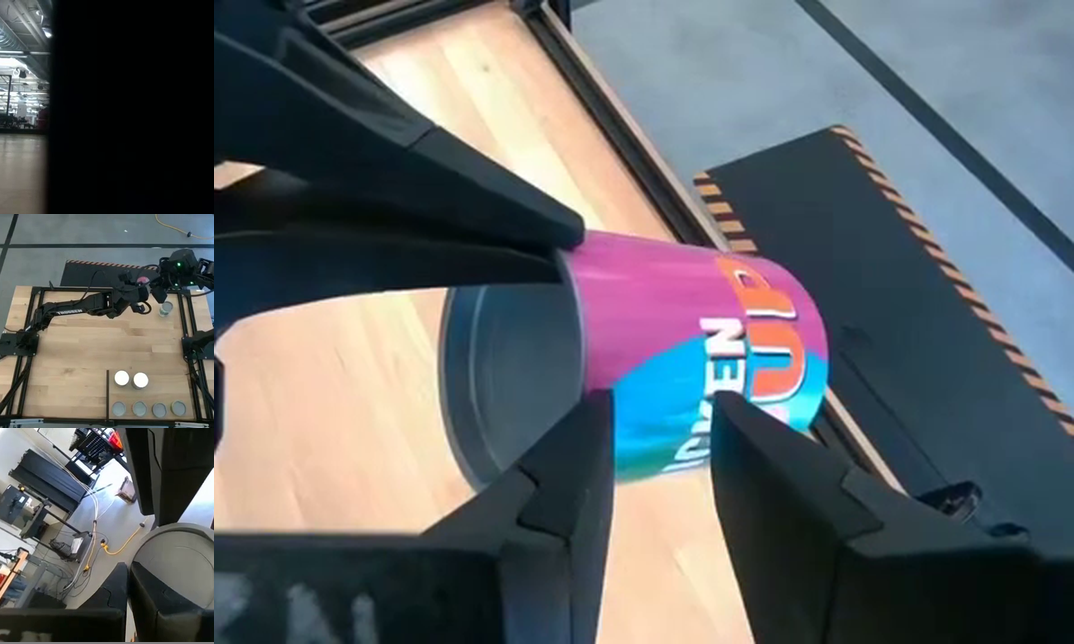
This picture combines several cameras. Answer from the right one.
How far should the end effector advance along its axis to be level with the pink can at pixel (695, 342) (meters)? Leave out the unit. 0.018
